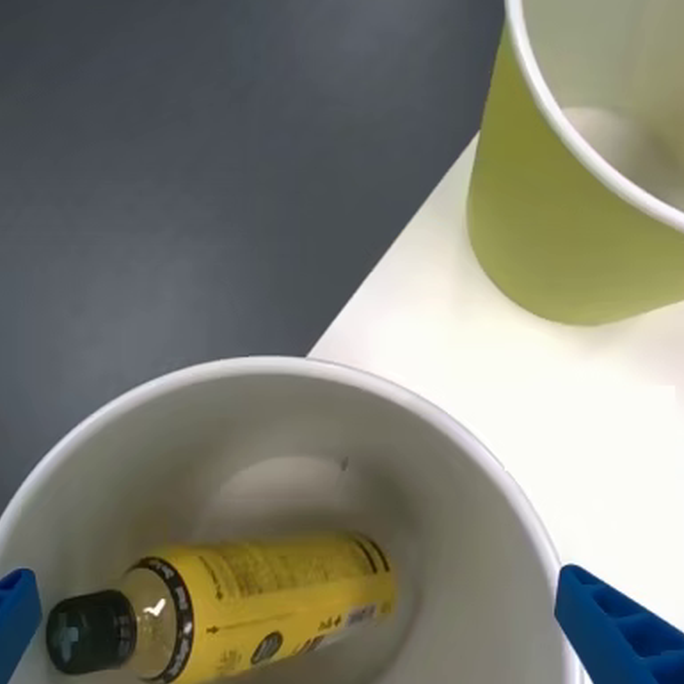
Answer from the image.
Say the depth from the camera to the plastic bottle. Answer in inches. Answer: 12.2 in
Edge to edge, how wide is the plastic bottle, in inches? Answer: 2.4 in
